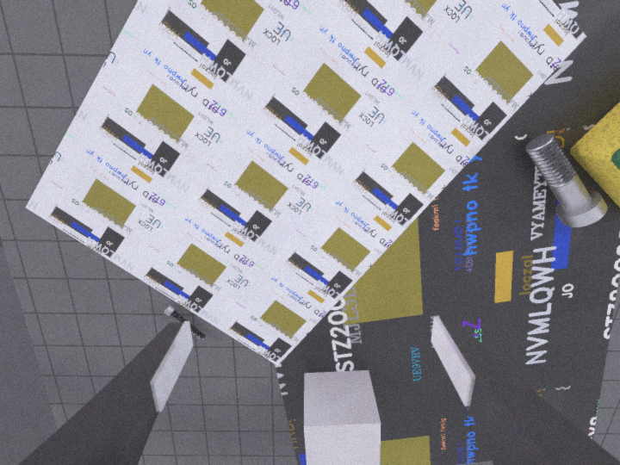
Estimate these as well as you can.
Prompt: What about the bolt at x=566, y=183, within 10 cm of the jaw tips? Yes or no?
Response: No

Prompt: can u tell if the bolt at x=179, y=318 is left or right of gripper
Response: Left

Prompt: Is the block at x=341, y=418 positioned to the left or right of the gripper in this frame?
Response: Right

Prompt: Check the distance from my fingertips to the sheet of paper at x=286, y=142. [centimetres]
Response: About 12.8 cm

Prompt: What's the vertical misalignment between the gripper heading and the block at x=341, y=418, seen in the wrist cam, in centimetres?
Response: Down by 11.8 cm

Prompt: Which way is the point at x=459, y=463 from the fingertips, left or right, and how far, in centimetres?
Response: Right by 13.5 cm

